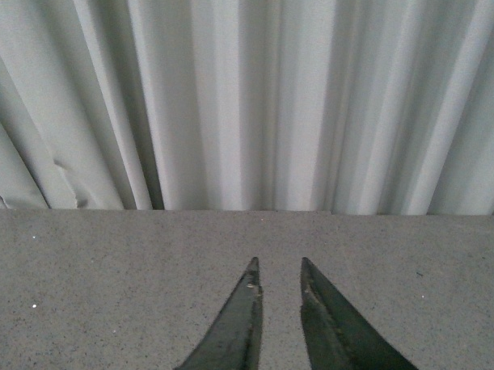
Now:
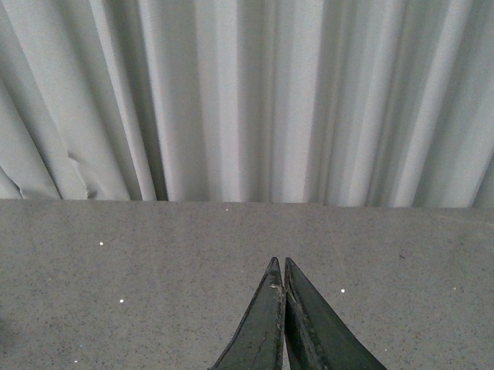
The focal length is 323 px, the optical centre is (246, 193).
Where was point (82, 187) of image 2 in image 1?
[71, 196]
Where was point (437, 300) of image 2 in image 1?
[463, 327]
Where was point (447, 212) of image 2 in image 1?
[464, 221]
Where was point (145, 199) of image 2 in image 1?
[139, 209]
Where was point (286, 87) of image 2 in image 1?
[292, 87]
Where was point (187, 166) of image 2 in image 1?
[185, 172]
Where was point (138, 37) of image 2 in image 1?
[128, 33]
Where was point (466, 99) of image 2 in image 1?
[489, 100]
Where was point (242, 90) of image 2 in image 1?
[244, 92]
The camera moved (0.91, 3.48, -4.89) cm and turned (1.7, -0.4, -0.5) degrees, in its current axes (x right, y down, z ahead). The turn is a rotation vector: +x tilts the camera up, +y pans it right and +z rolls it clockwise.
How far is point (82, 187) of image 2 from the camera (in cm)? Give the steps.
Same point in image 1: (71, 196)
Lens distortion: small
Corrected for the turn = (71, 196) rotated by (-1.7, 0.4, 0.5) degrees = (74, 204)
Parallax in y = 204 - 187 = 17 px
Pixels from centre = 204 - 193 = 11 px
Depth = (focal length * move down - pixels from centre * move ahead) / parallax = (323 * 3.48 - 11 * (-4.89)) / 17 = (1124.04 - (-53.79)) / 17 = 1177.83 / 17 = 69.3 cm
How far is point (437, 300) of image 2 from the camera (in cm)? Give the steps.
Same point in image 1: (463, 327)
Lens distortion: small
Corrected for the turn = (463, 327) rotated by (-1.7, 0.4, 0.5) degrees = (468, 341)
Parallax in y = 341 - 300 = 41 px
Pixels from centre = 341 - 193 = 148 px
Depth = (focal length * move down - pixels from centre * move ahead) / parallax = (323 * 3.48 - 148 * (-4.89)) / 41 = (1124.04 - (-723.72)) / 41 = 1847.76 / 41 = 45.1 cm
